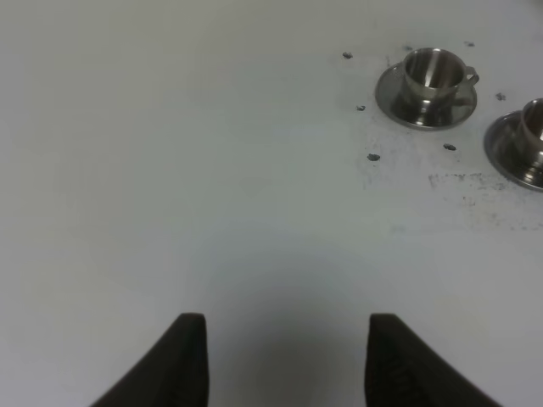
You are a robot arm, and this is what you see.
What distance is the point at (467, 341) from the camera at, in mm? Digits only.

379

i need the depth for the point at (128, 285)
Report lengths in mm. Digits only.

400

What's the camera's distance to the point at (131, 335), in mm? Digits only.

378

Length of the straight line joining the point at (131, 335) and the point at (467, 341), in mm? Digits only.

245

Which has the larger distance to the camera, the point at (223, 60) or the point at (64, 306)?

point at (223, 60)

